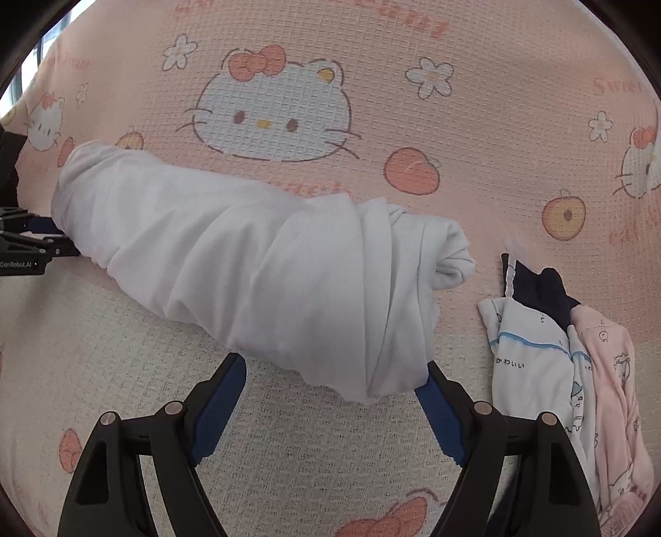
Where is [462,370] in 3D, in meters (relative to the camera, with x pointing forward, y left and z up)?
(0.159, -0.097, -0.061)

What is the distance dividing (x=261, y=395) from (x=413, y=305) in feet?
0.311

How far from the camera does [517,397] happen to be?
0.443 ft

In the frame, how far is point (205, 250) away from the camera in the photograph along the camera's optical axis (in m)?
0.094

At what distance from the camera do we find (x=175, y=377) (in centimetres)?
12.2

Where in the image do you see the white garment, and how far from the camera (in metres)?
(248, 264), 0.095 metres

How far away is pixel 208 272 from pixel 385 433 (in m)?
0.123

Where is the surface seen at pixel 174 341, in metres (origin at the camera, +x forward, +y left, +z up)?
(0.135, 0.096, -0.035)

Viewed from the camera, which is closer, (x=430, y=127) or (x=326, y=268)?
(x=326, y=268)

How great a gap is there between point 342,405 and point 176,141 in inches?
12.73

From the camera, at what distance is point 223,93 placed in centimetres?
22.1

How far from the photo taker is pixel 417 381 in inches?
3.72

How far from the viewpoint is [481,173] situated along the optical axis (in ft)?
0.832

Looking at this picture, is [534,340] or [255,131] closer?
[534,340]

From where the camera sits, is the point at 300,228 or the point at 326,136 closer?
the point at 300,228

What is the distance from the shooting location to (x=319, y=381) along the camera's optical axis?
0.104 m

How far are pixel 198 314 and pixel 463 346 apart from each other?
0.177 metres

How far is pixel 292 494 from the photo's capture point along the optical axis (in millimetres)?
98
